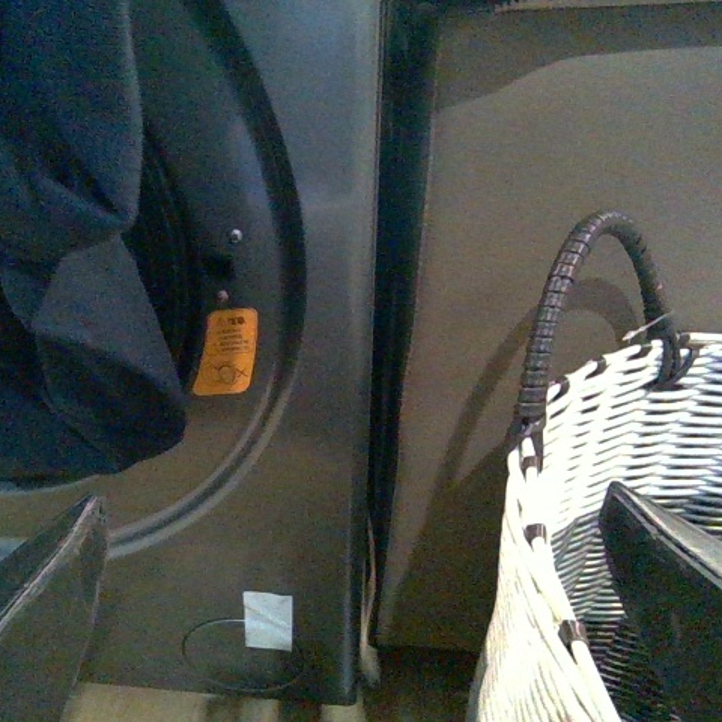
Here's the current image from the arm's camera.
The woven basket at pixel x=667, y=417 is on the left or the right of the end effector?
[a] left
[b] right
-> [b]
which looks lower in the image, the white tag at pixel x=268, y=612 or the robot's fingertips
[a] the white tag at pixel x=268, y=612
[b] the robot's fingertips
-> [a]
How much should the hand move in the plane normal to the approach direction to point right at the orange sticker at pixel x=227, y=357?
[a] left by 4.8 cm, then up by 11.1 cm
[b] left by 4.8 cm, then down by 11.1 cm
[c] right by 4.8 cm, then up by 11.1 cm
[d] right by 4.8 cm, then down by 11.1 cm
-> [b]
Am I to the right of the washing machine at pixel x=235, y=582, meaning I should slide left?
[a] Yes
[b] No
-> [a]
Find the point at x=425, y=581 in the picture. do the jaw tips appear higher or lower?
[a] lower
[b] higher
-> [b]
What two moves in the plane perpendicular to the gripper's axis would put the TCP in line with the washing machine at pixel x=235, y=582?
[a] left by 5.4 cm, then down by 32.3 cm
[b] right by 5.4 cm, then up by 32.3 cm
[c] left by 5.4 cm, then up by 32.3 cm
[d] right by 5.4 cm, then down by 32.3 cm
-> [a]
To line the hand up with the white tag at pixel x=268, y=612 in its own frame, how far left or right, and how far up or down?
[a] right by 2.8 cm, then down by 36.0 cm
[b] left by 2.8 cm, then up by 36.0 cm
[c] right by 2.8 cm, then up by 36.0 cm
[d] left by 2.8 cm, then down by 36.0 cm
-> [d]
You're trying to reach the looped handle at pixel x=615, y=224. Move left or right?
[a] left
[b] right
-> [b]
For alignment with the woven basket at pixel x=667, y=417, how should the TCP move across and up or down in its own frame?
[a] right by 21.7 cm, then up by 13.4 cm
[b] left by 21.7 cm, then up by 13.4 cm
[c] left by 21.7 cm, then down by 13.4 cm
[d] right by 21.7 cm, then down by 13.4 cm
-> [d]
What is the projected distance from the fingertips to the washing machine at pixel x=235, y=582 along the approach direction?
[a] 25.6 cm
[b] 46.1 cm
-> [a]
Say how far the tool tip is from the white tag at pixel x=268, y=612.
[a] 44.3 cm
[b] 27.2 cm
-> [a]
